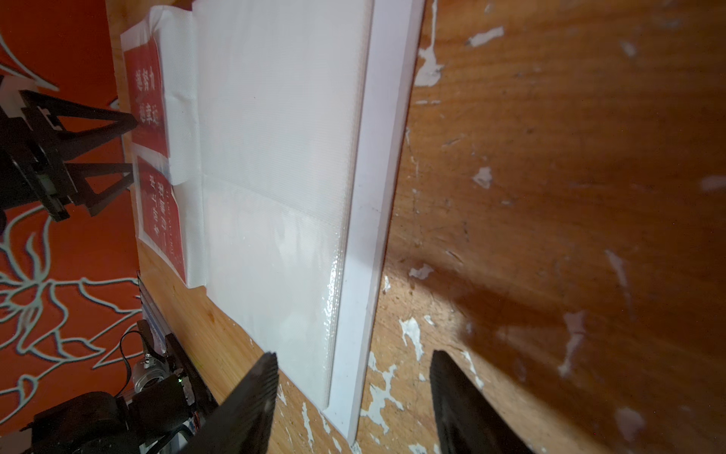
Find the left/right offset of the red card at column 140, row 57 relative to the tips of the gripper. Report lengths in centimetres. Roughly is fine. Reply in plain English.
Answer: Estimate: 21 centimetres left.
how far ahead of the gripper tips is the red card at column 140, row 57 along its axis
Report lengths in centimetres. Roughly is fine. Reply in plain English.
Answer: I'd say 22 centimetres.
